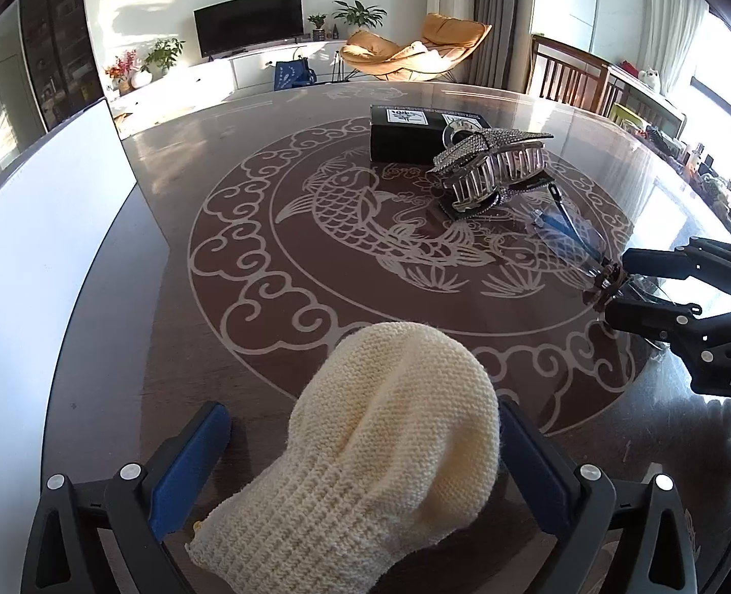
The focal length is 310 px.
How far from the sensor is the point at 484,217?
186mm

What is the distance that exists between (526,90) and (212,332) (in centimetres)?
268.2

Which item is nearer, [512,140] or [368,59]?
[512,140]

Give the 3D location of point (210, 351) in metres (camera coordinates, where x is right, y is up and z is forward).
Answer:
(-0.068, -0.024, 0.125)

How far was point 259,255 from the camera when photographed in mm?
162

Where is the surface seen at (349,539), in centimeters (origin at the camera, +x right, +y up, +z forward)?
(-0.3, -5.6, 5.7)

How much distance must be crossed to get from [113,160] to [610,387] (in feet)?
1.25

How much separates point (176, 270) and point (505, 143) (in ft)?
0.68

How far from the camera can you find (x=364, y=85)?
399 mm

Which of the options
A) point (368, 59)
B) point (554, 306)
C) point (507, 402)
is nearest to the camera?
point (507, 402)

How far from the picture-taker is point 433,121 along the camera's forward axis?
0.675 feet

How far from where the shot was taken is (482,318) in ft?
0.45

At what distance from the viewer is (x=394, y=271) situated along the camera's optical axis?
154 mm

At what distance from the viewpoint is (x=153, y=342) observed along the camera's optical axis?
12.7 centimetres

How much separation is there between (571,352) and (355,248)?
0.12 metres

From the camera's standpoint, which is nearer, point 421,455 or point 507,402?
point 421,455

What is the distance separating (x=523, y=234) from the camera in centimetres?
17.7

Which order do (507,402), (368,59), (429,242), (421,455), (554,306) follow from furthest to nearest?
(368,59)
(429,242)
(554,306)
(507,402)
(421,455)

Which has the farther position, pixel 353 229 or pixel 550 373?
pixel 353 229

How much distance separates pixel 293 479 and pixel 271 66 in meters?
2.81

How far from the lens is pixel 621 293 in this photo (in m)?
0.14

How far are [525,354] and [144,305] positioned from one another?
0.636 ft

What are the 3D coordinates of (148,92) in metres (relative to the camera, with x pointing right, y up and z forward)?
(-1.786, 1.757, 1.734)
